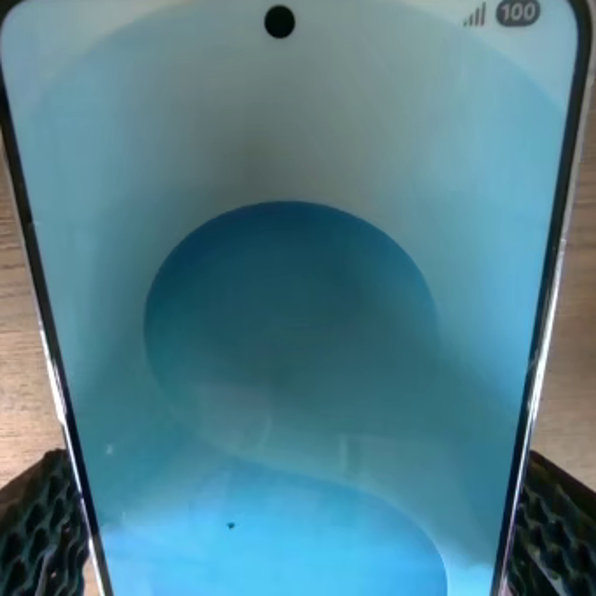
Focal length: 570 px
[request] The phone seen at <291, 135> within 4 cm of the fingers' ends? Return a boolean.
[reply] false
